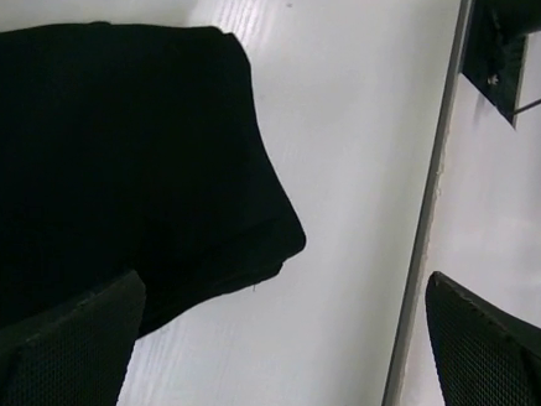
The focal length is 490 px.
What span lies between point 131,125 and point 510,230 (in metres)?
0.454

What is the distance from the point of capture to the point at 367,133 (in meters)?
0.403

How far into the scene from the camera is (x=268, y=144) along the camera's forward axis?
33.9 centimetres

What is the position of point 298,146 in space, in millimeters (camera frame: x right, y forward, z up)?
(21, 356, 41)

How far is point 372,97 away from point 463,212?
16.4cm

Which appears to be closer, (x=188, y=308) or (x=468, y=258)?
(x=188, y=308)

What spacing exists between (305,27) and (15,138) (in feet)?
0.719

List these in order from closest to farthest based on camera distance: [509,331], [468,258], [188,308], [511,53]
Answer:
[509,331] < [188,308] < [468,258] < [511,53]

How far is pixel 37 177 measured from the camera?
0.237 m

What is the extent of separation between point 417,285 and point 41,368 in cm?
38.1

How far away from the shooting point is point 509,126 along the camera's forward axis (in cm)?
54.8

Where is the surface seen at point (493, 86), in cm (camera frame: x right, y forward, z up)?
(24.4, 52.2, 12.8)

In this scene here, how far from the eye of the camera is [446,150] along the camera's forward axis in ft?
1.520

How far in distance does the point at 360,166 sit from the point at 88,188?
0.726 ft

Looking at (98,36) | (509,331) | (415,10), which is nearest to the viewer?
(509,331)

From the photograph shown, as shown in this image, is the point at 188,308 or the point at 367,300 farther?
the point at 367,300

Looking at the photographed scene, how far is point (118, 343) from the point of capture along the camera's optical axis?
13.3 cm

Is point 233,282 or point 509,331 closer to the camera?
point 509,331

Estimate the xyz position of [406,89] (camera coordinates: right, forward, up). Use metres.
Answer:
(0.124, 0.439, 0.103)

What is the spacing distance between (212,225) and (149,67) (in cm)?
9.2

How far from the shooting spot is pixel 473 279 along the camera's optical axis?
49.0 centimetres

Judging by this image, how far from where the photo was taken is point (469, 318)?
0.109 meters

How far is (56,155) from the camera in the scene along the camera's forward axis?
0.794 ft
